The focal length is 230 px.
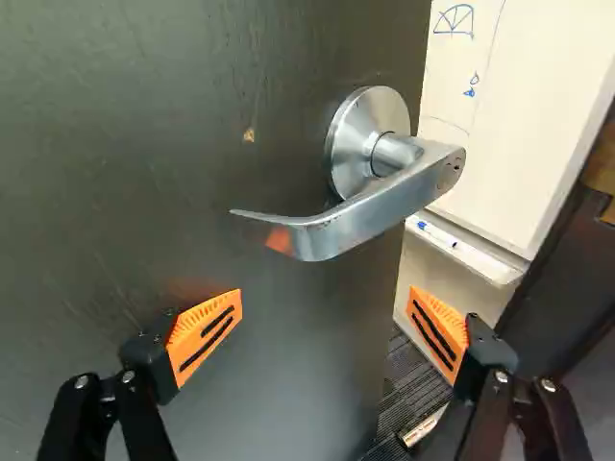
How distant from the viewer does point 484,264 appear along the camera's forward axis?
520mm

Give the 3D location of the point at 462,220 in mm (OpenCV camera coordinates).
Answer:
(373, -50, 578)

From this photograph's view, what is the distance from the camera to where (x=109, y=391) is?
99 mm

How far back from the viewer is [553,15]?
32.3cm

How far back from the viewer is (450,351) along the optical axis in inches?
4.93

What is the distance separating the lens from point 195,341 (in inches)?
5.25

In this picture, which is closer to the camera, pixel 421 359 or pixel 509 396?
pixel 509 396

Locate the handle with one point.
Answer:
[371,219]

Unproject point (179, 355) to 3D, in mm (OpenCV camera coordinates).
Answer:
(-70, 60, 118)

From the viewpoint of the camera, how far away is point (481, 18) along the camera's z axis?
40.5 centimetres

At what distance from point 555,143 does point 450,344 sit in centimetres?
48.0

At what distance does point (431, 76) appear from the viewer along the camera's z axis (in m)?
0.527

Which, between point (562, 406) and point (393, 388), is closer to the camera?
point (562, 406)

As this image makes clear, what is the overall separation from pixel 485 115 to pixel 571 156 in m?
0.166

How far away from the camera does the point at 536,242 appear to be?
45.3 centimetres

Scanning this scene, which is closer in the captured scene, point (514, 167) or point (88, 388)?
point (88, 388)

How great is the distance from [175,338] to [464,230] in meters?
0.654

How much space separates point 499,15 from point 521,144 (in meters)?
0.227
